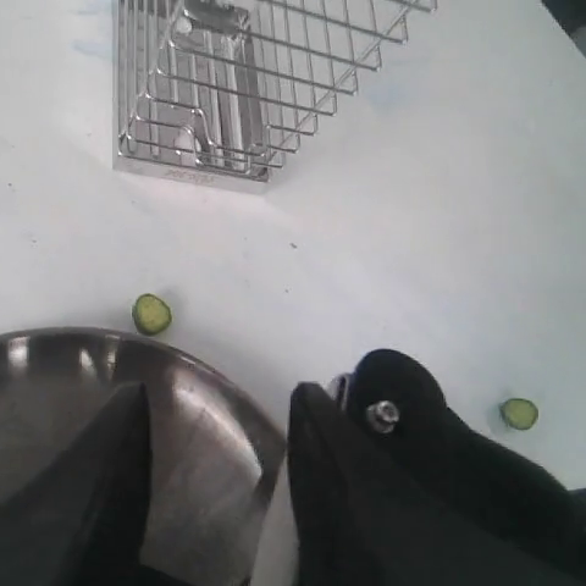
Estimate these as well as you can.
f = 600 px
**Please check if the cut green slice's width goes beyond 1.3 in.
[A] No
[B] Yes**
[A] No

